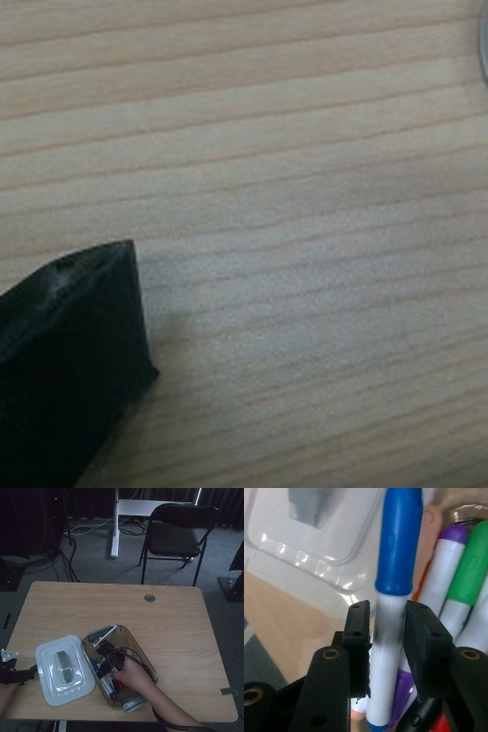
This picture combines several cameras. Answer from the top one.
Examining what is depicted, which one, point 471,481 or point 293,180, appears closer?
point 471,481

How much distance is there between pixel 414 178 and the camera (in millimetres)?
111

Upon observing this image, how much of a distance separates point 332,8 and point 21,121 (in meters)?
0.075

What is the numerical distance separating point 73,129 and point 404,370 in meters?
0.087

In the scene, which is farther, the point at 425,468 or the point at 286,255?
the point at 286,255

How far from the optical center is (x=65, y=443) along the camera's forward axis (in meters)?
0.073

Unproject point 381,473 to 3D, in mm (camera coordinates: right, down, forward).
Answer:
(22, 38, 89)

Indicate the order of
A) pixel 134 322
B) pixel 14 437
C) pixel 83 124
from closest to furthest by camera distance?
pixel 14 437 → pixel 134 322 → pixel 83 124

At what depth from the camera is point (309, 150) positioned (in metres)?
0.118

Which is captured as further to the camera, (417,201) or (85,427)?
(417,201)

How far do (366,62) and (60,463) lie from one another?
0.325 feet

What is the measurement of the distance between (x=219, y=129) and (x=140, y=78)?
2.4 cm

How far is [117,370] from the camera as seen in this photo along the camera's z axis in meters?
0.083

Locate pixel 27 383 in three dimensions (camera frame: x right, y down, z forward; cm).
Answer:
(-2.4, 1.6, 6.9)

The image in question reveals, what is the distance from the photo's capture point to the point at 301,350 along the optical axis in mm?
101

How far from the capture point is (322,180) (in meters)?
0.114

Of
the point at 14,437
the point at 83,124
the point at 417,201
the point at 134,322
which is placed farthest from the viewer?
the point at 83,124

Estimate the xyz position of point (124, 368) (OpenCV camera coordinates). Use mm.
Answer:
(-16, 18, 85)

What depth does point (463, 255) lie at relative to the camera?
0.102 m

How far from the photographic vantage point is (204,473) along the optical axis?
95 mm

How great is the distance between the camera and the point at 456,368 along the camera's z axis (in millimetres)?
93

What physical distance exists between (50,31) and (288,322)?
0.093 m
